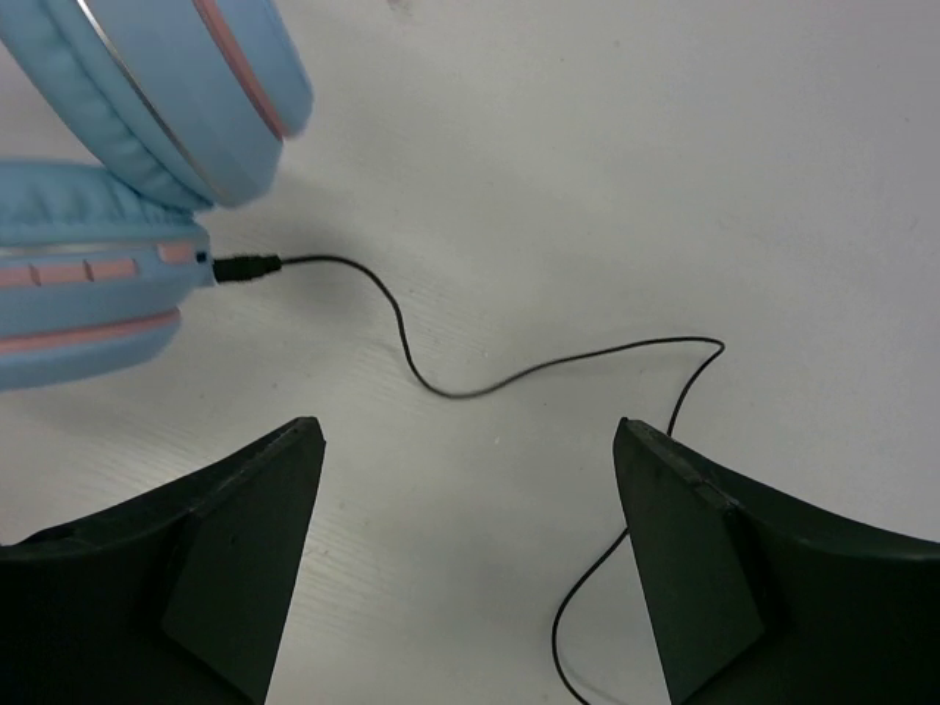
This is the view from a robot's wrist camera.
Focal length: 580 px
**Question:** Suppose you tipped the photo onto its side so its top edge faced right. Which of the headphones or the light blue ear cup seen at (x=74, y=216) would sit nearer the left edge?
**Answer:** the light blue ear cup

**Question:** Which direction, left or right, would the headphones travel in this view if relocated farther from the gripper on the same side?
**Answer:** left

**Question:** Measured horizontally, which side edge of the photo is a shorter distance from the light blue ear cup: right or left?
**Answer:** left

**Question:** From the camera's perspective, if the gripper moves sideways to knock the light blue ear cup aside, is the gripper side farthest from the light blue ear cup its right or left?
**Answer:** right

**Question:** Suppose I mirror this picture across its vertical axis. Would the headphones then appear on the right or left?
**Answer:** right

